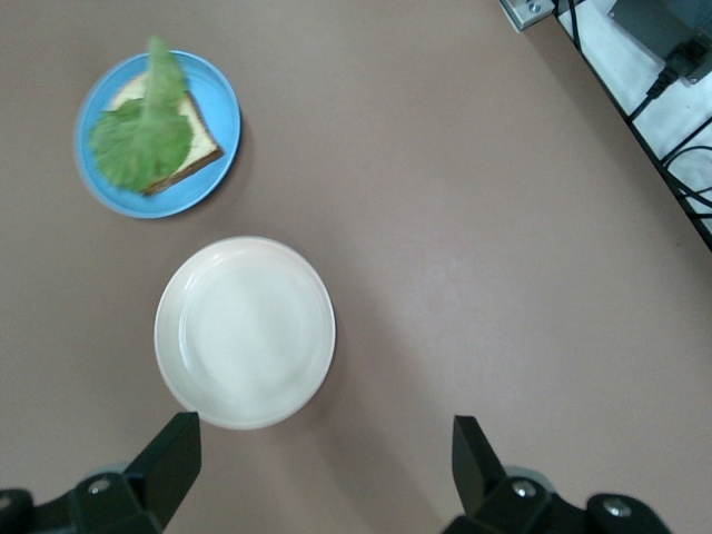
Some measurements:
> Estimate the distance from the camera to the bread slice. In millimetres, please.
roughly 486 millimeters
> Estimate the distance from the camera to the lettuce leaf. In millimetres, please.
roughly 475 millimeters
> Estimate the distance from the camera to the plate located at column 246, row 328. In millimetres, please.
roughly 470 millimeters
> Find the true width of the plate located at column 246, row 328. In millimetres, please.
roughly 197 millimeters
